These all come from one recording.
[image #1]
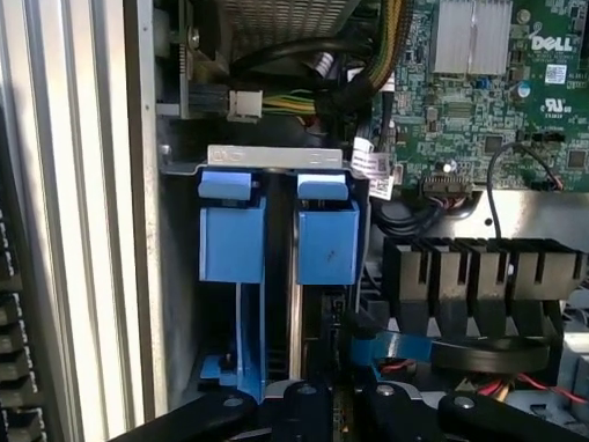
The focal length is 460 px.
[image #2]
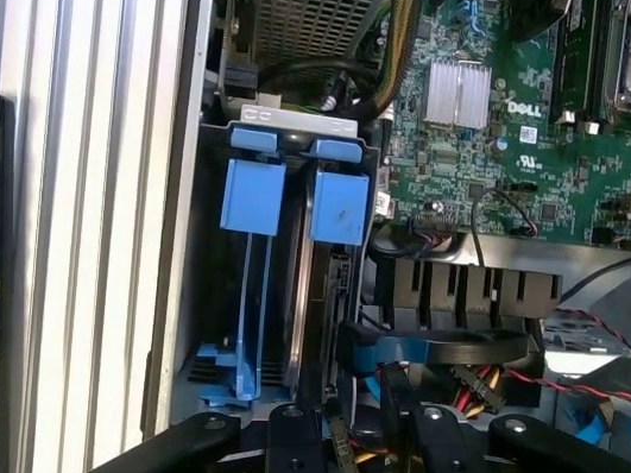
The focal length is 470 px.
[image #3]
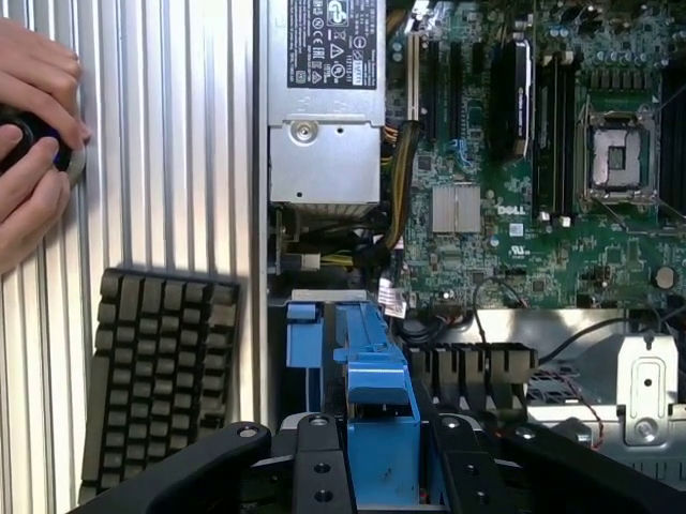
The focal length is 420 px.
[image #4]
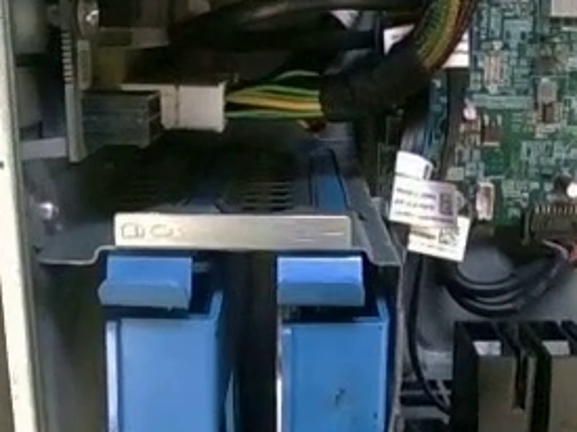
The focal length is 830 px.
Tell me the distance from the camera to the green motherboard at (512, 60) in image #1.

28.1 centimeters, roughly.

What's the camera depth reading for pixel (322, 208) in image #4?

Estimated at 16.6 centimeters.

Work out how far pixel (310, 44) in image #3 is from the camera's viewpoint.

About 23.6 centimeters from the camera.

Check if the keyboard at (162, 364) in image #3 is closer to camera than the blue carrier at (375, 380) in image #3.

Nope

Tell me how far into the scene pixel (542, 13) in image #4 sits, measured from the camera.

The depth is 28.2 centimeters.

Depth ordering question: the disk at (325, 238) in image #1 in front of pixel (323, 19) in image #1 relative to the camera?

Yep

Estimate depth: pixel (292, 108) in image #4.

Around 21.9 centimeters.

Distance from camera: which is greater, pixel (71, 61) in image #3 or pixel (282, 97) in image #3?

pixel (71, 61) in image #3

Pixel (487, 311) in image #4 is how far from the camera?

It's about 28.9 centimeters away.

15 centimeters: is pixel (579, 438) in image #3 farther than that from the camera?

Yep

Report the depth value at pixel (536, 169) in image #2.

About 33.9 centimeters.

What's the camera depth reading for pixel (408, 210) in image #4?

About 23.3 centimeters.

